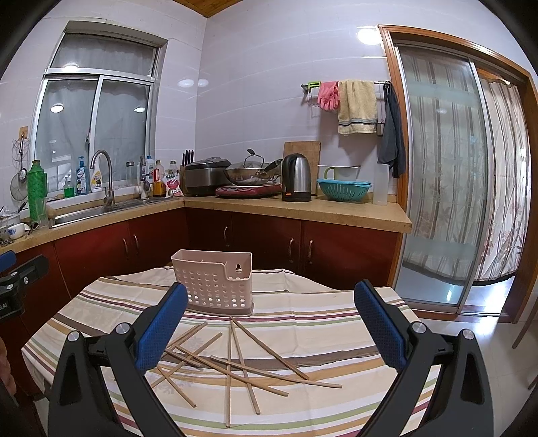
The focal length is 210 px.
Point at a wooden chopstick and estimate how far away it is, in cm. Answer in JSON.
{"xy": [262, 345], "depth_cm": 36.2}
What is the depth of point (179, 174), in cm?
137.6
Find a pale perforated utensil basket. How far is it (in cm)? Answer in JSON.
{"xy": [217, 279], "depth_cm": 42.7}
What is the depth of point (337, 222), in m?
0.709
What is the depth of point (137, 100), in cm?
127.3
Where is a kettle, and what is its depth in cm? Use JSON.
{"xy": [296, 167], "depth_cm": 91.5}
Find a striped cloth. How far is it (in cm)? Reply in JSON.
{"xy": [312, 323], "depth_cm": 42.9}
